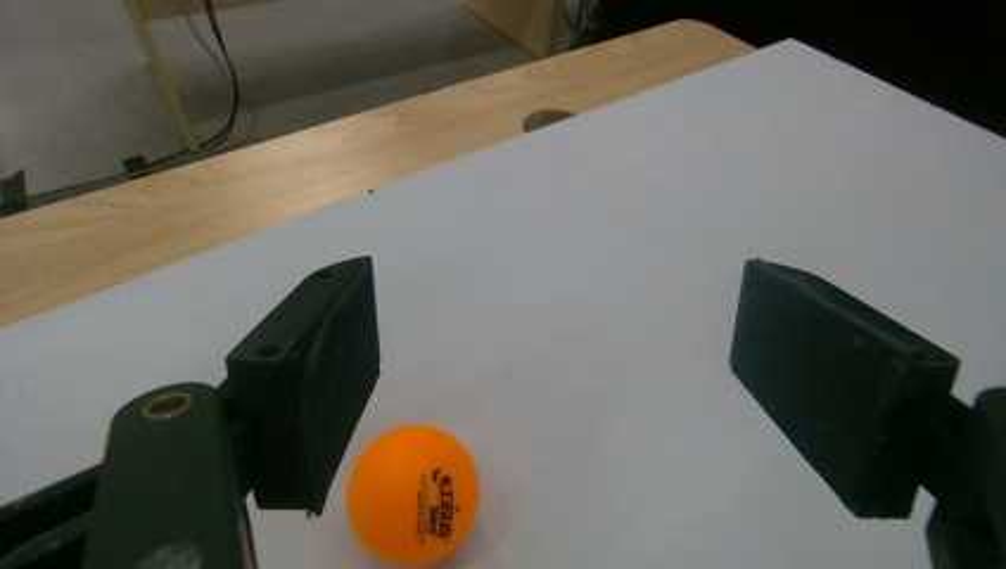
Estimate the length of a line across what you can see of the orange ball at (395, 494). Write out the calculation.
Real size ~ 3.8 cm
Edge pixels: (347, 494), (478, 494)
Size in pixels = 478 - 347 = 131 px
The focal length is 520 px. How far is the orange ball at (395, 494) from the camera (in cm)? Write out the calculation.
Depth = focal length * real size / size in pixels = 520 * 3.8 / 131 = 15.1 cm
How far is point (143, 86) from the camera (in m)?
1.538
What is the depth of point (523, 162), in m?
0.300
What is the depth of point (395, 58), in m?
1.723
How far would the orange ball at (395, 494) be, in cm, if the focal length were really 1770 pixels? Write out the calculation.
Depth = focal length * real size / size in pixels = 1770 * 3.8 / 131 = 51.3 cm
